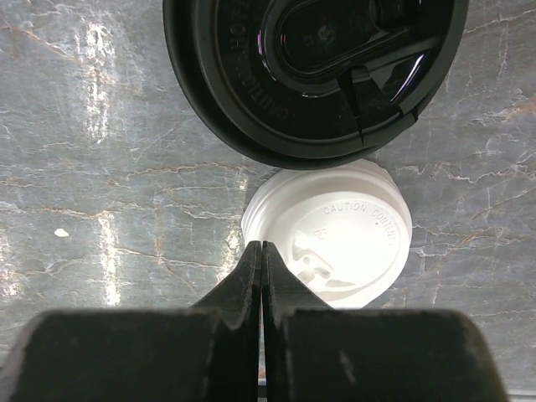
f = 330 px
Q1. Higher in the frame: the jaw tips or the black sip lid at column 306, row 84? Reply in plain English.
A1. In the frame, the black sip lid at column 306, row 84 appears higher than the jaw tips.

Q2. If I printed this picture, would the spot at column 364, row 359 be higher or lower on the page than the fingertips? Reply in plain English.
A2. In the picture, the spot at column 364, row 359 appears lower than the fingertips.

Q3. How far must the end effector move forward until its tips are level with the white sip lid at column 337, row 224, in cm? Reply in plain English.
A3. Roughly 0.9 cm.

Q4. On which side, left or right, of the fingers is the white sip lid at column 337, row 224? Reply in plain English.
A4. The answer is right.

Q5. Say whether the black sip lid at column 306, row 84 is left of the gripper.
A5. Nope

